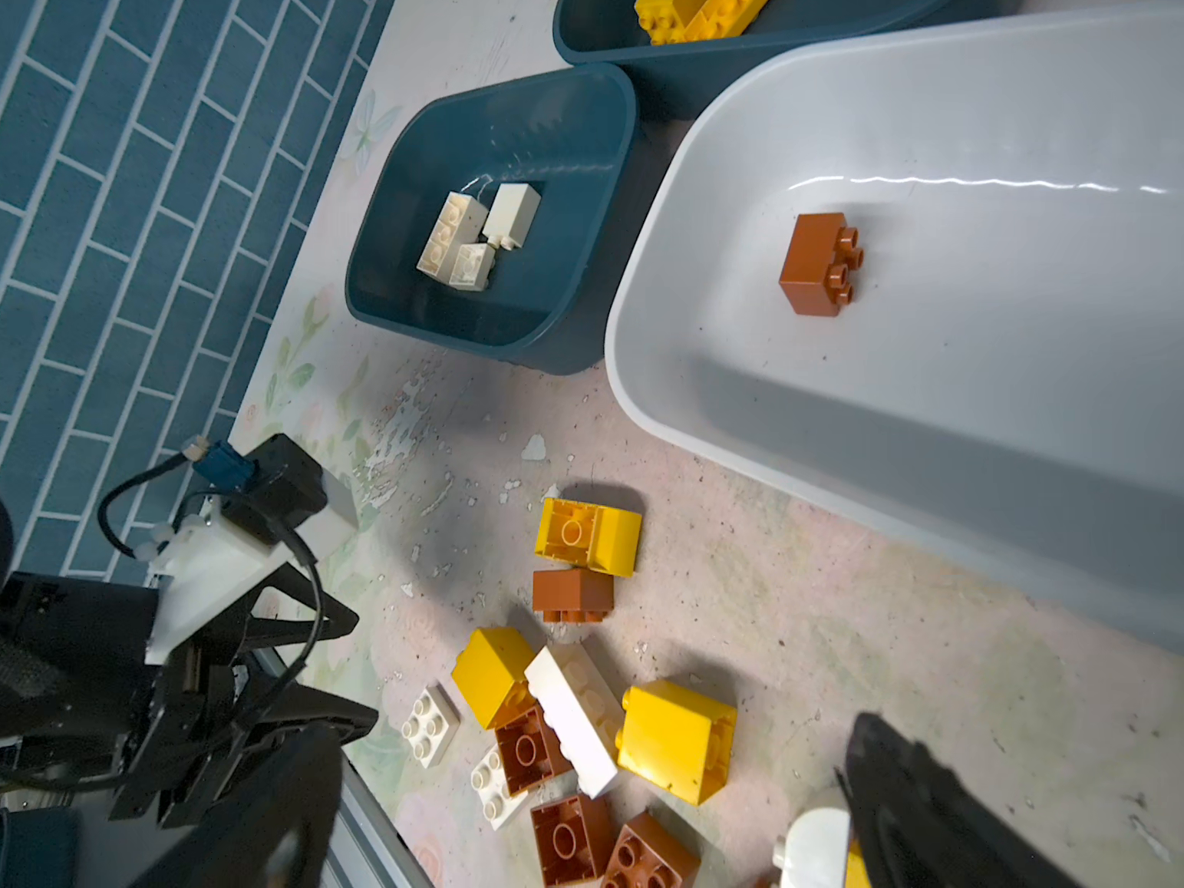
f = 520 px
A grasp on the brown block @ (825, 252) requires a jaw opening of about 2.6cm.
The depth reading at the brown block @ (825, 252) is 22.3cm.
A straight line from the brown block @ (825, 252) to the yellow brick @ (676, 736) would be 20.1cm long.
